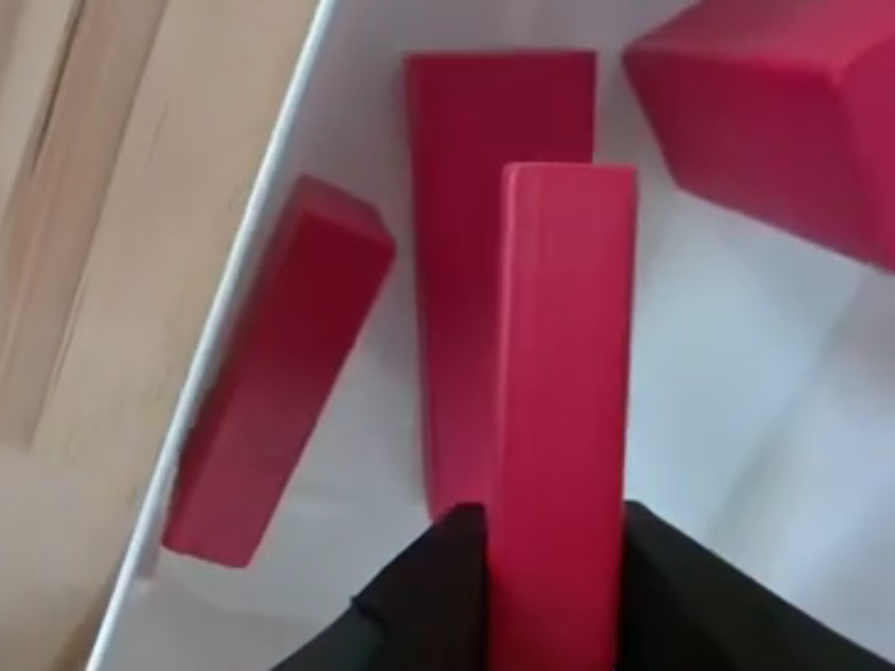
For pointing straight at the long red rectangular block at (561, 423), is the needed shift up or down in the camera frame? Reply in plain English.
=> It has to go up to point at the long red rectangular block at (561, 423).
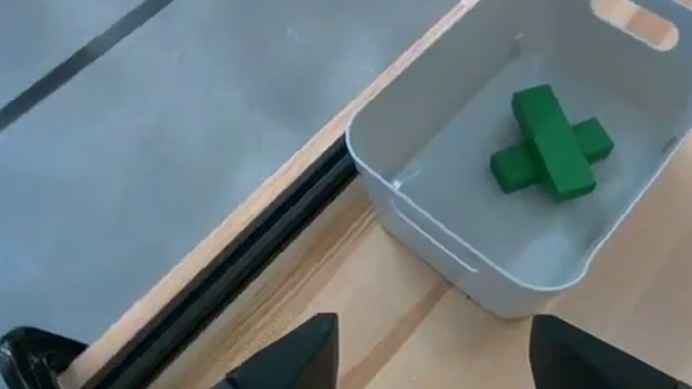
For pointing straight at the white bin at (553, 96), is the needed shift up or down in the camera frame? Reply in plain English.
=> It has to go up to point at the white bin at (553, 96).
